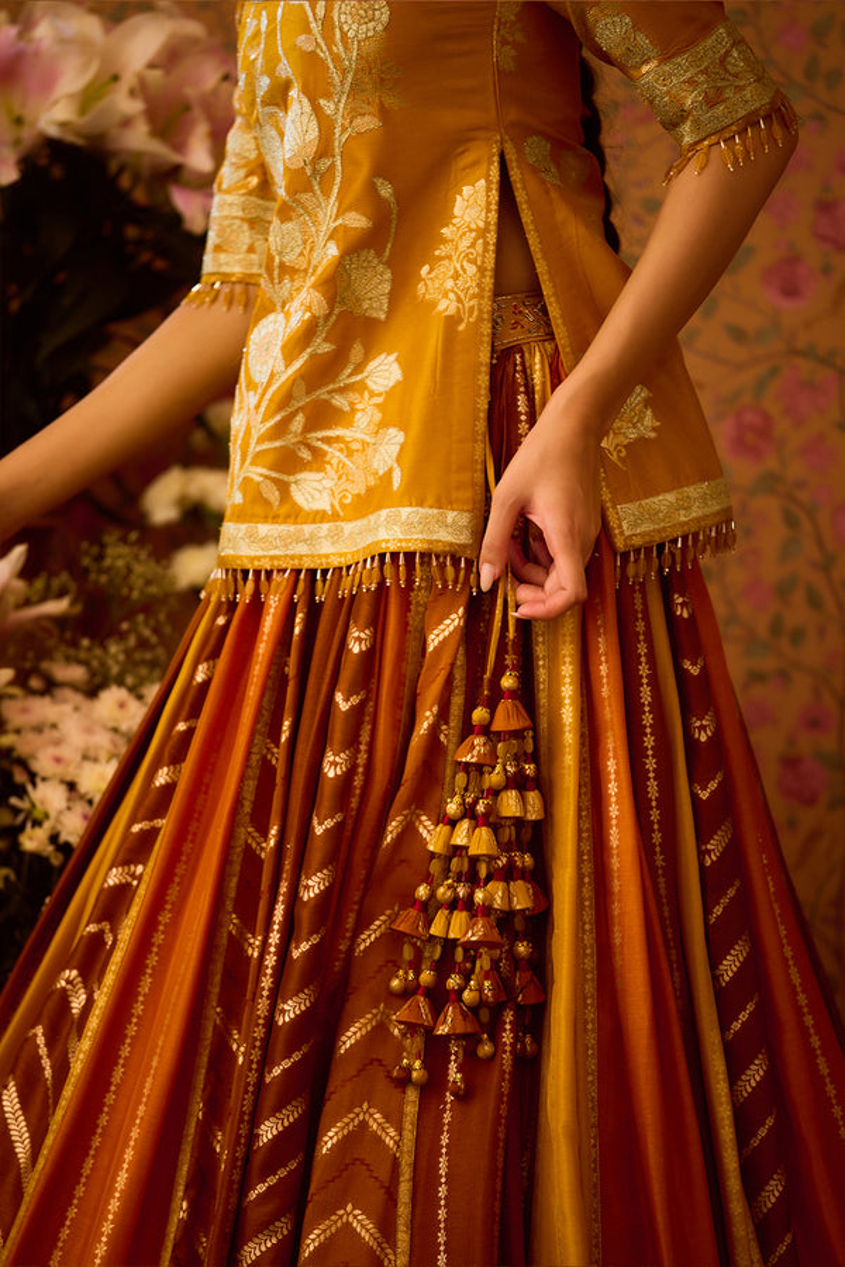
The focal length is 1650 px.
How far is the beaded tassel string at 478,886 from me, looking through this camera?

102.5 centimetres

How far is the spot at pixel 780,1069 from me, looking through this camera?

106.8 centimetres

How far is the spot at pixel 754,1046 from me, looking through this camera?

106.2 centimetres

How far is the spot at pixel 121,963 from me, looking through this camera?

107.0 centimetres

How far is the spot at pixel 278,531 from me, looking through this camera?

114.6 centimetres

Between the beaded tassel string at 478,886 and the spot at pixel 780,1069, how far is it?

23.8 centimetres

